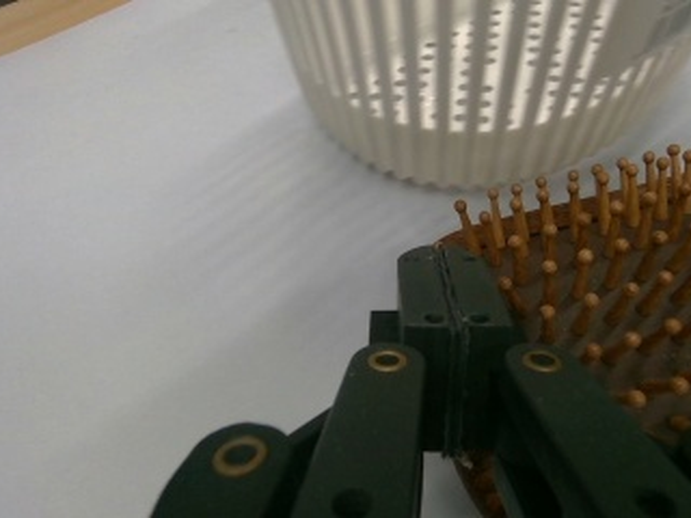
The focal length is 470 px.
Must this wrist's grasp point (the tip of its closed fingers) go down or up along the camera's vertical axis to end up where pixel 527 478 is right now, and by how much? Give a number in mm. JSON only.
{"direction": "down", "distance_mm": 26}

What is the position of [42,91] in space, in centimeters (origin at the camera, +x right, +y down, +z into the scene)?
(-13.4, -7.4, 22.0)

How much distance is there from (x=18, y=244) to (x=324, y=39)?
131 millimetres

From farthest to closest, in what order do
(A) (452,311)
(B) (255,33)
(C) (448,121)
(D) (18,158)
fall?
(B) (255,33) > (D) (18,158) > (C) (448,121) > (A) (452,311)

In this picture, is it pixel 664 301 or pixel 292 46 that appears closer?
pixel 664 301

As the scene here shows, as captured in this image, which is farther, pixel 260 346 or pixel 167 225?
pixel 167 225

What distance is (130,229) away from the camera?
17.1 cm

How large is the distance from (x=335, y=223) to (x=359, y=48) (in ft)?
0.190

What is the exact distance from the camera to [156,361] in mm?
143

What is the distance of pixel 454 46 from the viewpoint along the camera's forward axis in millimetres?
104

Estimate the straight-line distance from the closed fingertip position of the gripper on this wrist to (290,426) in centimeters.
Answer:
5.1

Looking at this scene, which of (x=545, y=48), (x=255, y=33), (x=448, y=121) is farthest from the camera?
(x=255, y=33)

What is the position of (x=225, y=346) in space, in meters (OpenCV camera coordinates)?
(-0.035, 0.026, 0.142)

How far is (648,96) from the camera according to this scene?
0.138m

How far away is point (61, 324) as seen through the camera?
15.5 cm

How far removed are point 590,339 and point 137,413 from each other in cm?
12.0

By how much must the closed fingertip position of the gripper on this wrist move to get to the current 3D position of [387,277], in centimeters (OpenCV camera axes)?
(-0.7, -0.2, 3.3)

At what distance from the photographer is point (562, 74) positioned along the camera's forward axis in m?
0.111

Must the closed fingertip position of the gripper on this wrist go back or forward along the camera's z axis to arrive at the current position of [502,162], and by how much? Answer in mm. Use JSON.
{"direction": "forward", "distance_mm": 27}

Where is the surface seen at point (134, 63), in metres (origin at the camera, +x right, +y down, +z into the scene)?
(-0.095, -0.089, 0.222)

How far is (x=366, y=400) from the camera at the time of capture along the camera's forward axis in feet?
0.206

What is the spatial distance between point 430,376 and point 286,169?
116 mm

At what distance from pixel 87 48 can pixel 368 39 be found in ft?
0.595

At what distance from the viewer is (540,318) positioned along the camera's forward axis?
9.7 cm

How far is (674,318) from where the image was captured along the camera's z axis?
0.093 meters

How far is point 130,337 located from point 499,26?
0.133 metres
